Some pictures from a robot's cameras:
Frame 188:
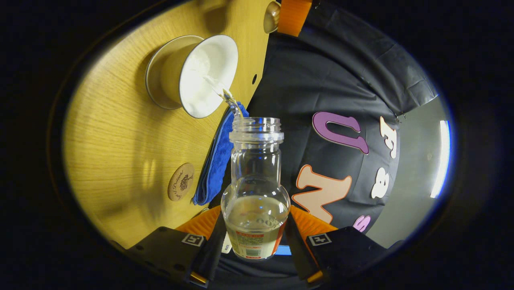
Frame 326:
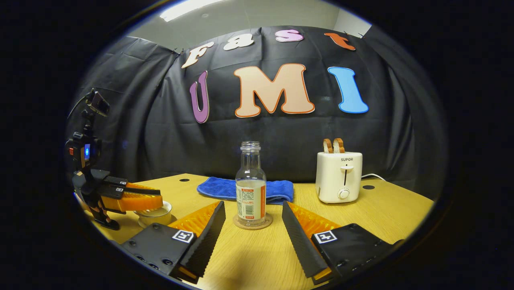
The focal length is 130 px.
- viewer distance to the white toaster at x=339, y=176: 28.5 centimeters
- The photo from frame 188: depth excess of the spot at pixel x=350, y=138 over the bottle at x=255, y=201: 45.3 centimeters
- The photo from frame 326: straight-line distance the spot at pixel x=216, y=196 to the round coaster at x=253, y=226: 19.9 centimeters
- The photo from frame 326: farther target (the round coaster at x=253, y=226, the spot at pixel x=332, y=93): the spot at pixel x=332, y=93
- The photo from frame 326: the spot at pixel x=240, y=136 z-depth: 60.4 centimeters
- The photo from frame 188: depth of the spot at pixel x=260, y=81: 61.7 centimeters
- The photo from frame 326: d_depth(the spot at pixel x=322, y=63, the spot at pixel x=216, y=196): 7.9 centimeters
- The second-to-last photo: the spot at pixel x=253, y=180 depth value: 9.0 centimeters
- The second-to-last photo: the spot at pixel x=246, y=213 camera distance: 8.3 centimeters
